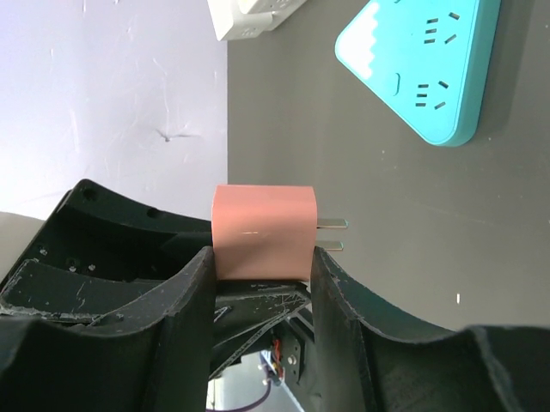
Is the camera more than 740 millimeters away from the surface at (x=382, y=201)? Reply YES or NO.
NO
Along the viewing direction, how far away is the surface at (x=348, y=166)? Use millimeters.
367 millimeters
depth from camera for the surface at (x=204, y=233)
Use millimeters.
171 millimeters
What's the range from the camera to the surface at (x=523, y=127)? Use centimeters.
21.1 centimeters
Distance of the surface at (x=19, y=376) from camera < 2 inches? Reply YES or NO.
YES
